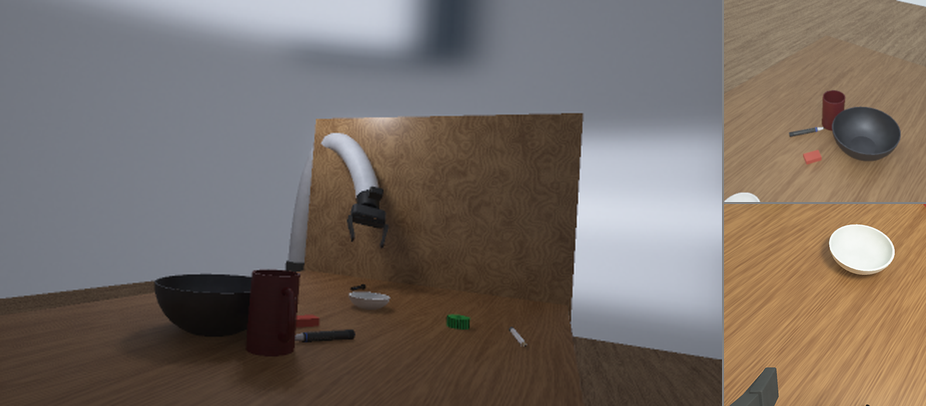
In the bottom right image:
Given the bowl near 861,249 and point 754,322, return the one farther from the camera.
The bowl near 861,249.

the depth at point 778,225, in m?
0.398 metres.

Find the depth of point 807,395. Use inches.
10.1 inches.

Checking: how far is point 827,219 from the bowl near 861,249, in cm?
8.8 centimetres.

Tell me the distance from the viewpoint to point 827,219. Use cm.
41.7 centimetres.

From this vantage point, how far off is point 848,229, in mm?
372 millimetres.

